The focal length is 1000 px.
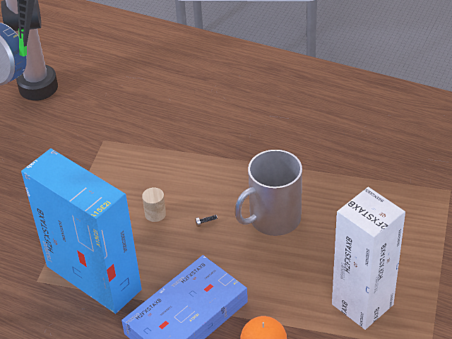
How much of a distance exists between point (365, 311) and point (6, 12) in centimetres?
80.9

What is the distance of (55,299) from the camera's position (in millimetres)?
1539

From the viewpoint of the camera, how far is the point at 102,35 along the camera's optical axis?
1995 mm

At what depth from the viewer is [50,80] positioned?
6.077 ft

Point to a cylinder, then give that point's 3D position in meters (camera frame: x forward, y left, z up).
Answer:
(154, 204), at (1.611, 0.116, -0.056)

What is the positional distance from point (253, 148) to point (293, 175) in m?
0.165

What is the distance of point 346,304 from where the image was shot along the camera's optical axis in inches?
58.05

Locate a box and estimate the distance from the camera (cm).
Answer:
[83, 229], 140.5 cm

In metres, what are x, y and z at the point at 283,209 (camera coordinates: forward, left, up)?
(1.566, -0.090, -0.063)

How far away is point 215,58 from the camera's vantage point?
1.931m

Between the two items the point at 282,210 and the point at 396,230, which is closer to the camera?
the point at 396,230

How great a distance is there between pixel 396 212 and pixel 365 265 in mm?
88

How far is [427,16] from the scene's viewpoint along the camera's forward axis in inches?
136.17

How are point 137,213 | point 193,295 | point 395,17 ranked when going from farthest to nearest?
point 395,17 → point 137,213 → point 193,295

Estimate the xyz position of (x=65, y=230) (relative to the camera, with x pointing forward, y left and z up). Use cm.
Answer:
(145.1, 23.3, -8.9)

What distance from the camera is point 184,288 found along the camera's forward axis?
1.496 meters

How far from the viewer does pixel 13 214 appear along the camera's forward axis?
1667 millimetres

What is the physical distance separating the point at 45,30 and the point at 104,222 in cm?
75.5

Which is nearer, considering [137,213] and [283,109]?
[137,213]
